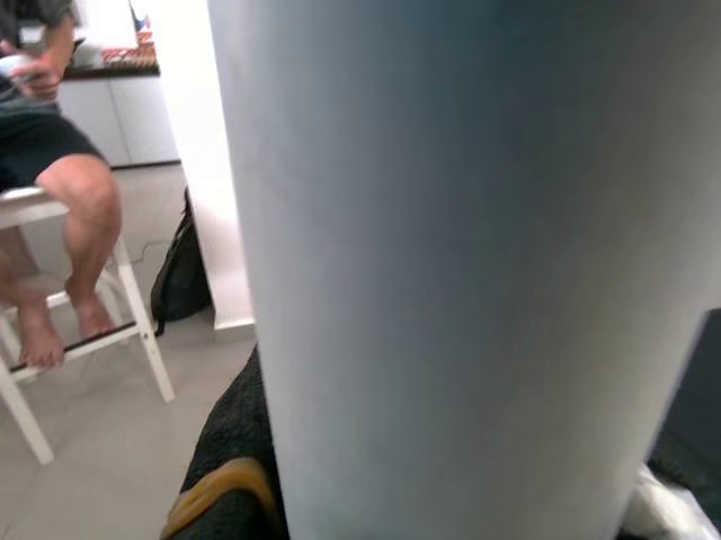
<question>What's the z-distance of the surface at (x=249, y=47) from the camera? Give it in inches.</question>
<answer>1.7 inches.</answer>
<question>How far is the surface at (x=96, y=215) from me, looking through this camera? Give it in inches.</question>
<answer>40.7 inches.</answer>
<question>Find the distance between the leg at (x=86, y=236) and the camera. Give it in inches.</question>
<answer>41.8 inches.</answer>
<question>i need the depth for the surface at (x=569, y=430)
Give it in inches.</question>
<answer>2.1 inches.</answer>
